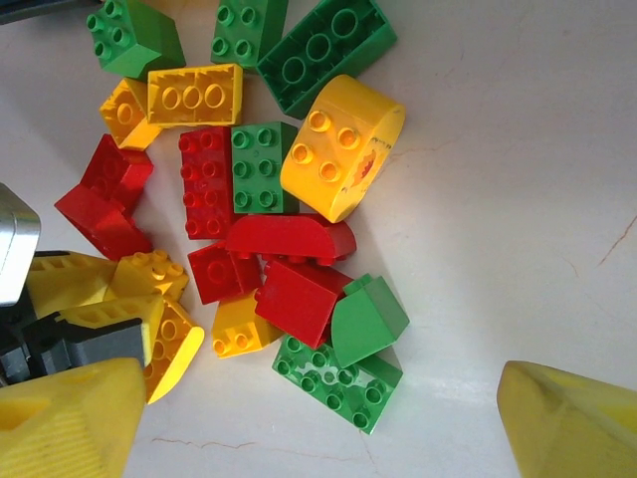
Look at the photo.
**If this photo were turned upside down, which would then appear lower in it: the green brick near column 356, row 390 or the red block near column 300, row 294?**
the red block

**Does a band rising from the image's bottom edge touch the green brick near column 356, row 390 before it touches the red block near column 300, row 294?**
yes

